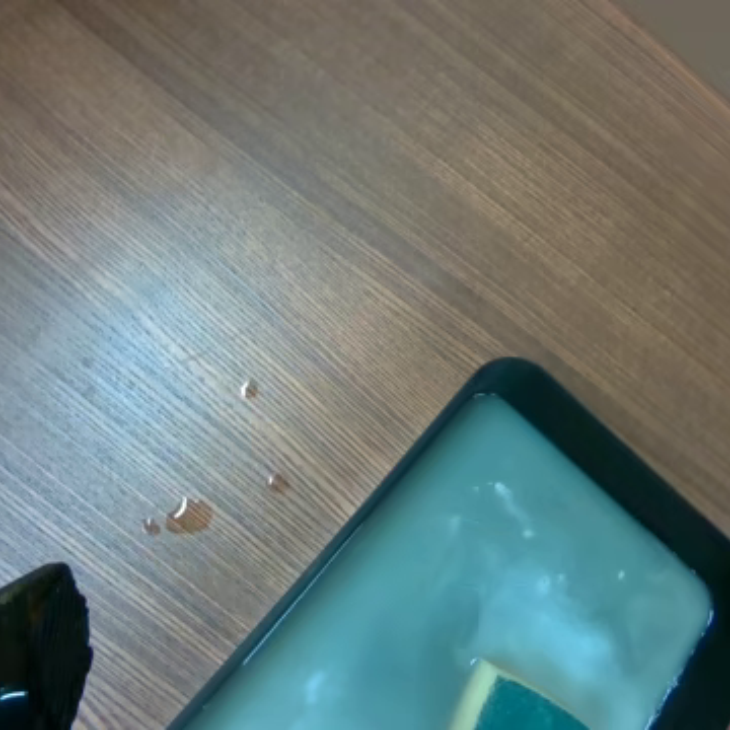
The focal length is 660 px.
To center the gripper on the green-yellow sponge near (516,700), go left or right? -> right
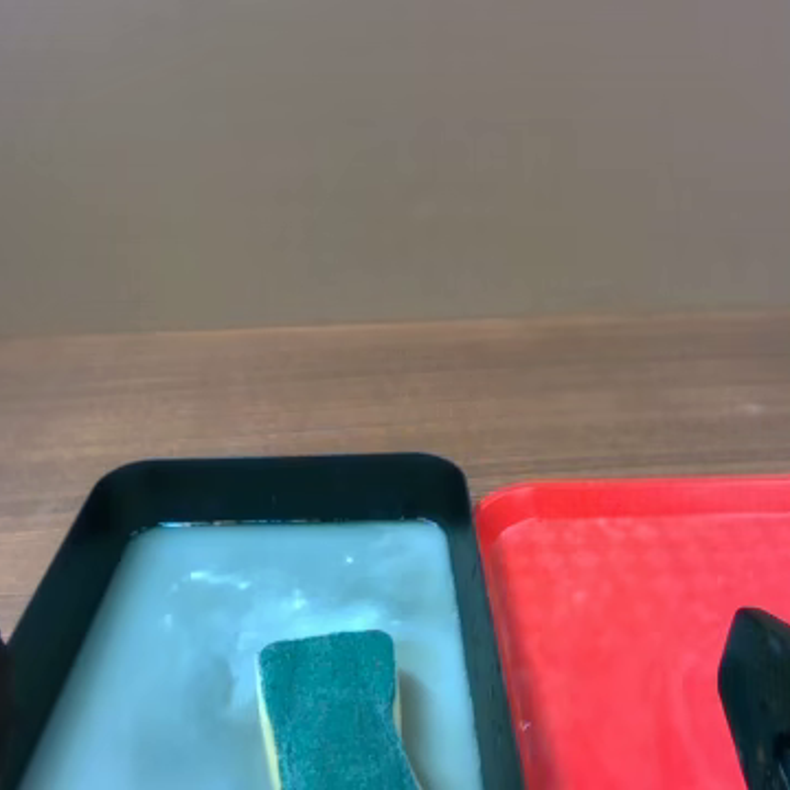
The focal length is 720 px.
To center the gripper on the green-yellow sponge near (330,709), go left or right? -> left
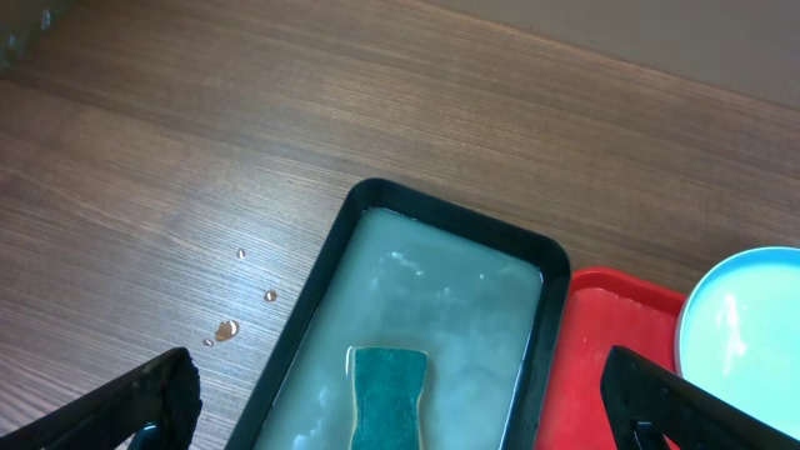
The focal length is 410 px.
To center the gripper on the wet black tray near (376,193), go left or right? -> left
